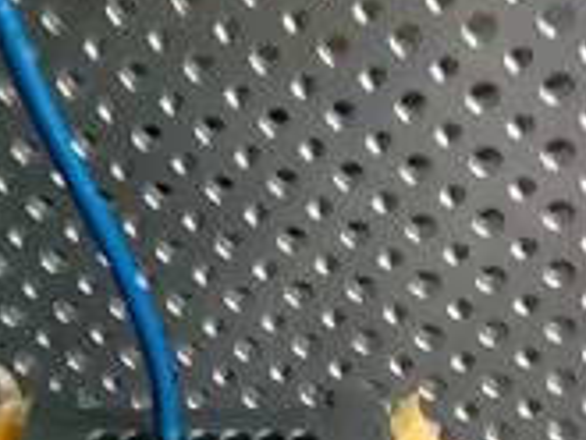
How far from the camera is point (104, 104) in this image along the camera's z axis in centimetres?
33.0

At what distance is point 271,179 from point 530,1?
9.0 centimetres

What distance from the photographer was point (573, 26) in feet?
1.017

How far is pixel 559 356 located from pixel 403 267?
5.9cm

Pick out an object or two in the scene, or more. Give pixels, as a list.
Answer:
- cable (55, 140)

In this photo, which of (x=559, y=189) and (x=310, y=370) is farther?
(x=310, y=370)

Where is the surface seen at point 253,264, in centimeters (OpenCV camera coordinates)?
(-1.3, 1.4, 34.8)

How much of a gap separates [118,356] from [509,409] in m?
0.133

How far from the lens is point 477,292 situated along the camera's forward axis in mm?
346

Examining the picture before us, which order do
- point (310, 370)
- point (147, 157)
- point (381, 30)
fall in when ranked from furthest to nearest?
point (310, 370) → point (147, 157) → point (381, 30)

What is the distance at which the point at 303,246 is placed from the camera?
344 millimetres

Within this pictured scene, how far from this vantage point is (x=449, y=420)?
36.7 centimetres

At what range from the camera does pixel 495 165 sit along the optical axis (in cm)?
33.1

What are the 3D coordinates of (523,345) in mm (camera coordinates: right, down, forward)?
(74, 41, 353)

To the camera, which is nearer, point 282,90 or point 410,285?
point 282,90

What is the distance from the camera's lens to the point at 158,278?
0.353m

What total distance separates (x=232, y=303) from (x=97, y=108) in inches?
3.12

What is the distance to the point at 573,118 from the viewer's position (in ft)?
1.052
